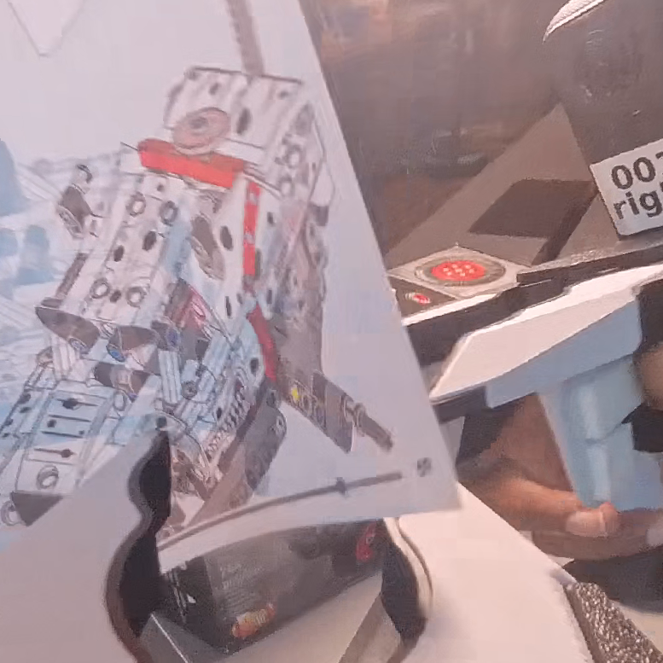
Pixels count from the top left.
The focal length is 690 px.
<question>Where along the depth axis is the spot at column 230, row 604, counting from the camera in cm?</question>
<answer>33.7 cm</answer>
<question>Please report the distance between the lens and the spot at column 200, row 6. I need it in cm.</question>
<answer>9.5 cm</answer>
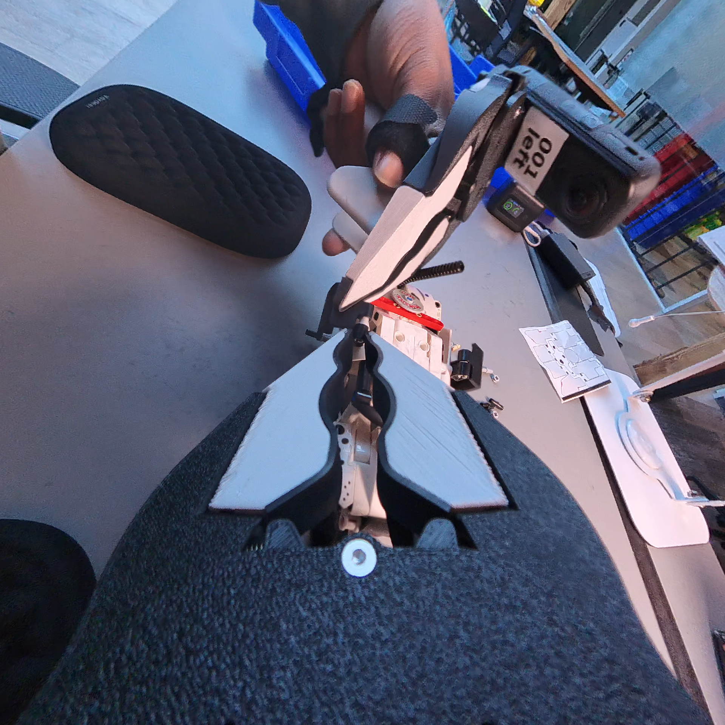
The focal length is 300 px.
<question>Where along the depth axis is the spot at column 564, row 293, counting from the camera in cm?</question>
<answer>52.0 cm</answer>
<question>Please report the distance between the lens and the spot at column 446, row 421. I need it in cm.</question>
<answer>8.5 cm</answer>
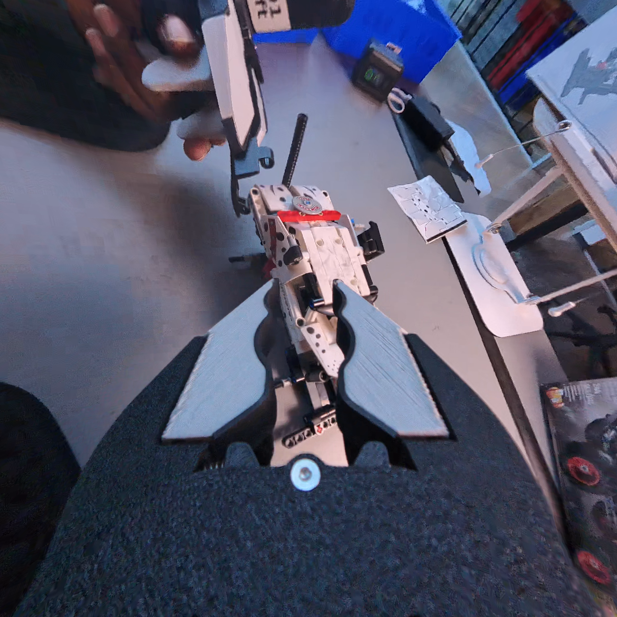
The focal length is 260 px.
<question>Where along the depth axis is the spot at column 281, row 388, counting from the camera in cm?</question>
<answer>21.7 cm</answer>
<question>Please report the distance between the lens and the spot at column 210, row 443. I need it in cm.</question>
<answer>6.2 cm</answer>
